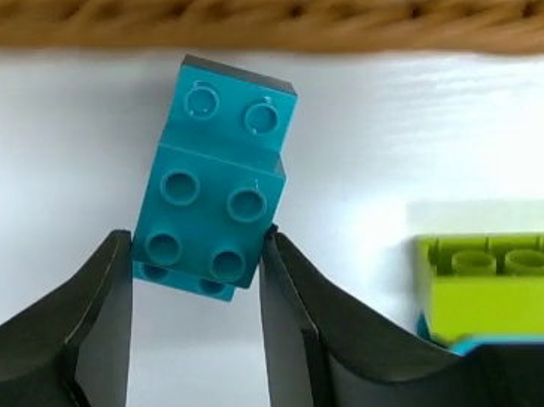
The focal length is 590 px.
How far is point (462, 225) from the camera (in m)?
0.197
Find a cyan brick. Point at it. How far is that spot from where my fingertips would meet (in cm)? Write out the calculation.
Where the fingertips would meet: at (197, 246), depth: about 14.9 cm
Cyan brick: at (210, 199), depth: about 13.8 cm
Forward = object depth - fingertip depth = 13.8 - 14.9 = -1.1 cm
Right of the fingertips: about 0.3 cm
Down from the fingertips: about -1.3 cm
Straight-line distance = sqrt(forward^2 + right^2 + down^2) = sqrt((-1.1)^2 + 0.3^2 + (-1.3)^2) = 1.7 cm
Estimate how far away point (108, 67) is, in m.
0.204
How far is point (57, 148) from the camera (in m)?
0.216
